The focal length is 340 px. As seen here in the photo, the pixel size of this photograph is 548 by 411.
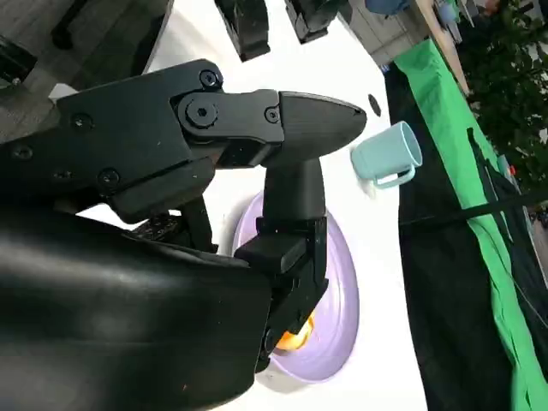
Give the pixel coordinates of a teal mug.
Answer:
(387, 153)

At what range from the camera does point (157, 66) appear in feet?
0.976

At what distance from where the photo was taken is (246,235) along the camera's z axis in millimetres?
288
